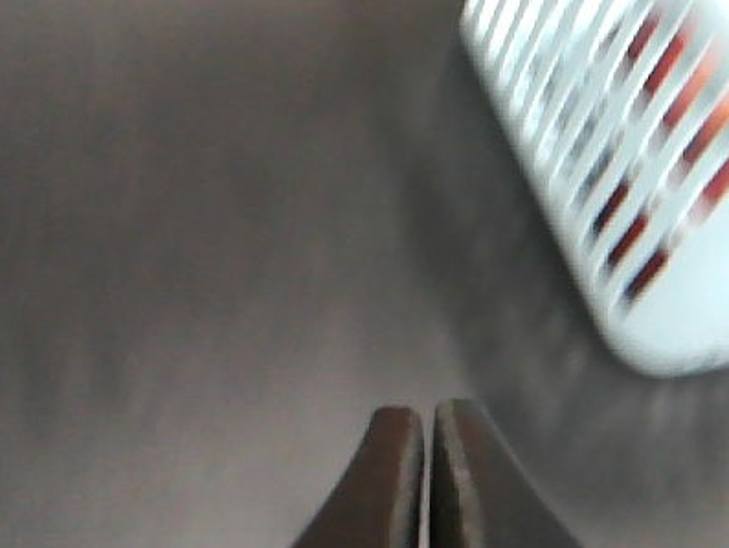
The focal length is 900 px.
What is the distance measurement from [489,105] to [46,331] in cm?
23.9

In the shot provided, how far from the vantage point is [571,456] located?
1.132ft

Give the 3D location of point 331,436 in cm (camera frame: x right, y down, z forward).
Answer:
(-1.1, 5.7, 32.1)

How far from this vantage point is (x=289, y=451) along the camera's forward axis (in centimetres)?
31.3

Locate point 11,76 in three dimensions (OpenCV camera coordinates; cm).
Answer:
(-14.2, -8.0, 37.7)

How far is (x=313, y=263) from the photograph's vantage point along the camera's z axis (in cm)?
36.2

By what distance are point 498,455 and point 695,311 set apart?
268 millimetres

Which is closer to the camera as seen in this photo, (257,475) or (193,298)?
(257,475)

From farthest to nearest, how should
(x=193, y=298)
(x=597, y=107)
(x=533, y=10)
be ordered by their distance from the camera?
(x=533, y=10) > (x=597, y=107) > (x=193, y=298)

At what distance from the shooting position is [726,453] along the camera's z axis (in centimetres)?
36.6

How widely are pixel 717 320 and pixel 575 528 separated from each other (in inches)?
3.77

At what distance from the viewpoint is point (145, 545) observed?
0.284 metres

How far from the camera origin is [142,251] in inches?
13.55

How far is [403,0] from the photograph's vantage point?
1.577ft

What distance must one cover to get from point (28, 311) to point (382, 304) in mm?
128

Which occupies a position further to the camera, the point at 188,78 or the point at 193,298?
the point at 188,78

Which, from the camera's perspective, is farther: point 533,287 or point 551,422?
point 533,287

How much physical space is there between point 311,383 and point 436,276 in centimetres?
7.7

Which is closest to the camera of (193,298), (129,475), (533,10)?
(129,475)

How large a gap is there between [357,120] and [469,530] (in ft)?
1.135

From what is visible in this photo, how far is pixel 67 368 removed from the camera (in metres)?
0.310

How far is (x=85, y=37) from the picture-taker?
15.78 inches

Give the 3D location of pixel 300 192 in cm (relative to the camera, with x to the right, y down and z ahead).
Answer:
(-2.7, -3.4, 38.3)
